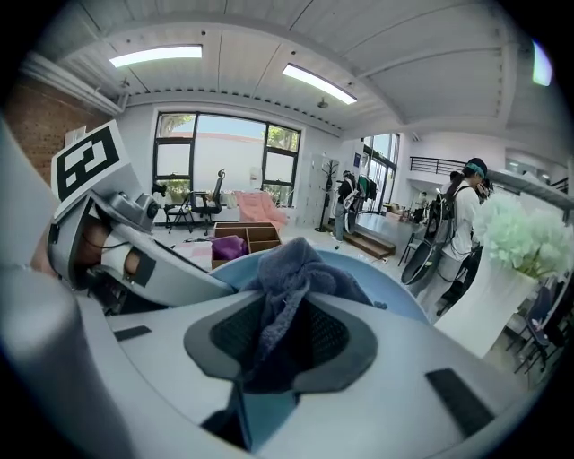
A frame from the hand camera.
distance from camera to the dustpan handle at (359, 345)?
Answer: This photo doesn't show any dustpan handle.
Find any cloth and give the pixel.
Answer: (289, 285)
